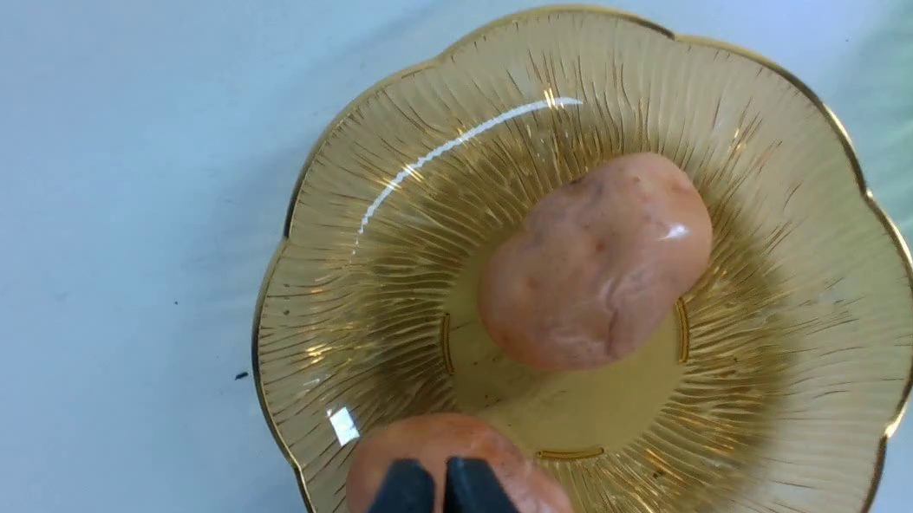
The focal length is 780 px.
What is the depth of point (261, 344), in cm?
30.7
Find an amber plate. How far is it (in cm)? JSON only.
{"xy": [710, 443], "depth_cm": 33.0}
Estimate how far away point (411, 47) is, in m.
0.35
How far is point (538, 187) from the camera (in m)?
0.33
